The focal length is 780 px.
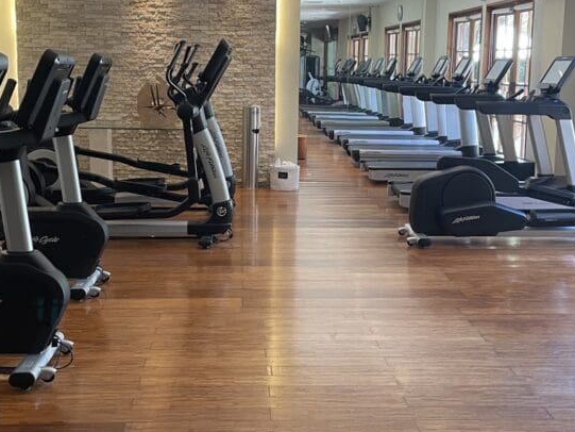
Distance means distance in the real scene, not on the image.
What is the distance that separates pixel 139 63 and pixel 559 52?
440 centimetres

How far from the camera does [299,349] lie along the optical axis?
138 inches

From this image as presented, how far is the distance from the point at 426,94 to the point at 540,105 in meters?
2.08

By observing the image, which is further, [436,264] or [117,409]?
[436,264]

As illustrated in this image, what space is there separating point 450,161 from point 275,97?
2467mm

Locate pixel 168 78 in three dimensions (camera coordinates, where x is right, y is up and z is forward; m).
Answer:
(-0.84, 0.97, 5.45)

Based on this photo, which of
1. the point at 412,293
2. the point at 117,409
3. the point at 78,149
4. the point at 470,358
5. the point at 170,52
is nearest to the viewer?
the point at 117,409

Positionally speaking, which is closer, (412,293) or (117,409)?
(117,409)

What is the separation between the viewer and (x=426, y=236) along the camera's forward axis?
5.54 metres

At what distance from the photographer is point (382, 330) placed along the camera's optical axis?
3.78m

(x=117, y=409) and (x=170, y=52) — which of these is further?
(x=170, y=52)

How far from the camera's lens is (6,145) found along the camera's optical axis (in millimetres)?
2744

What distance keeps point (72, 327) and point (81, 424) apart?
105 cm

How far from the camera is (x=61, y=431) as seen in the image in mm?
2690

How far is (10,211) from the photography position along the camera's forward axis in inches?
116

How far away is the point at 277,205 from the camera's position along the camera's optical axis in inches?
276

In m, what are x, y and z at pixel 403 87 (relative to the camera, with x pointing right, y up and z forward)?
(1.37, 1.52, 9.20)

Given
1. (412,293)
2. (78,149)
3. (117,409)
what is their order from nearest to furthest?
1. (117,409)
2. (412,293)
3. (78,149)

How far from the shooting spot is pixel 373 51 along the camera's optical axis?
67.2 ft

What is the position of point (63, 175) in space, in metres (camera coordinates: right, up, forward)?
(-1.18, 0.22, 4.06)

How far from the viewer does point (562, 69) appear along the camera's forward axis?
6.14 metres

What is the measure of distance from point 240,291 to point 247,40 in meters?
4.19

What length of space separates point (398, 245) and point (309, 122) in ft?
37.9
